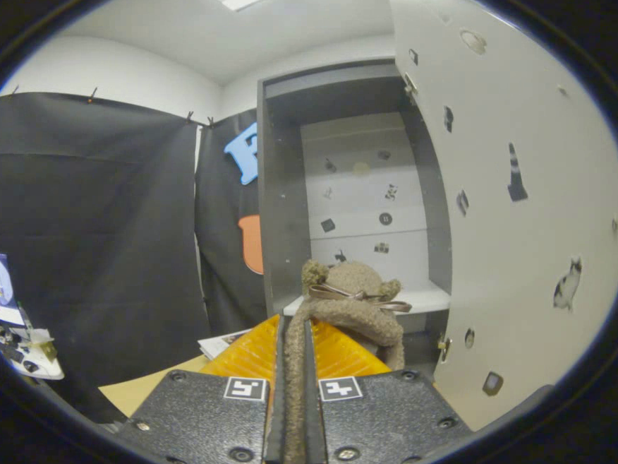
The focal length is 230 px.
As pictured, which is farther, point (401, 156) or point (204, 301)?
point (204, 301)

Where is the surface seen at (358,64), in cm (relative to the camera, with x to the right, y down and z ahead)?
(14.1, -48.7, 41.2)

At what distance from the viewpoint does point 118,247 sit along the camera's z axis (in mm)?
714

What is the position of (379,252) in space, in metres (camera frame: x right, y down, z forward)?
(0.204, 0.068, 0.635)

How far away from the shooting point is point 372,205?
64.9cm

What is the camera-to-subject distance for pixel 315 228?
69.5 centimetres

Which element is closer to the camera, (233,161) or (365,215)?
(365,215)

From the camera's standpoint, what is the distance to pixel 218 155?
1.069m

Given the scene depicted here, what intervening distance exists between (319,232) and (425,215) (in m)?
0.325

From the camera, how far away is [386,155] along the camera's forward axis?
25.12 inches

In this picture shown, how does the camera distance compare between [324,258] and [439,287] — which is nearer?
[439,287]

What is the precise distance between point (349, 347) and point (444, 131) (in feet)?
1.242

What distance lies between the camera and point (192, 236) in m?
1.050

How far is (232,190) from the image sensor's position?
1033 mm

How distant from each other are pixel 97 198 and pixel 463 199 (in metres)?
1.177

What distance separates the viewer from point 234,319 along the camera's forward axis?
3.251 feet

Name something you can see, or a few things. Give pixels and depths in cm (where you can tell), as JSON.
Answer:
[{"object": "cabinet door", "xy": [511, 181]}, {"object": "open shoe cabinet", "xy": [326, 181], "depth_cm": 69.3}]

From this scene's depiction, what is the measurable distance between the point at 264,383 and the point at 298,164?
66.1 cm
